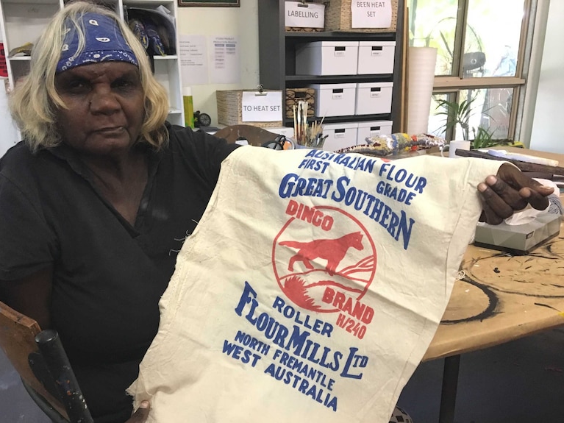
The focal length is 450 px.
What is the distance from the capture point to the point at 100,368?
923 mm

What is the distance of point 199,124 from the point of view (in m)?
2.97

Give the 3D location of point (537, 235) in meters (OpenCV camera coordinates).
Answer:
(0.64, 0.06, 1.15)

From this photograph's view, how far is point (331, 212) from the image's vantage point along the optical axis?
0.83m

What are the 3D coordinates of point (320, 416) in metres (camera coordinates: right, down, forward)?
(0.07, 0.35, 0.77)

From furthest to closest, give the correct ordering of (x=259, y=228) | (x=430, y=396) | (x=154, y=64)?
(x=154, y=64) > (x=430, y=396) > (x=259, y=228)

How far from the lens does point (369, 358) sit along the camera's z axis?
0.76 metres

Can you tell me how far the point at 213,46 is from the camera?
3076 mm

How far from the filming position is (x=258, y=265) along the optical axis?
2.86 feet

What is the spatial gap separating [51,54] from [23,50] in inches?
71.3

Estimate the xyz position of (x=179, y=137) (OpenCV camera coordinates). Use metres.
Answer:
(-0.26, -0.18, 1.14)

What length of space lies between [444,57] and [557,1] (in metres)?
1.04

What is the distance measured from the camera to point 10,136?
2750 millimetres

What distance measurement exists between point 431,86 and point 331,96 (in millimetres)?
858

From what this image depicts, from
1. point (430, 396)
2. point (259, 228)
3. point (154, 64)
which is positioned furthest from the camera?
point (154, 64)

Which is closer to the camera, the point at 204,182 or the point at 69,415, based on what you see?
the point at 69,415

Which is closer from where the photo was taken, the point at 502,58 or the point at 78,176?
the point at 78,176

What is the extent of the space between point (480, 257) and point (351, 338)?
0.52 m

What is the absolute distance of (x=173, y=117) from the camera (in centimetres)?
282

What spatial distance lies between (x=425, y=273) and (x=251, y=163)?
1.30 feet

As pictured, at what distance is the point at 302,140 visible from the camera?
7.80 ft

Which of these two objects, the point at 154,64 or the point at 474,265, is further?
the point at 154,64

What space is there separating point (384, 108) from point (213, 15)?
1.31 meters
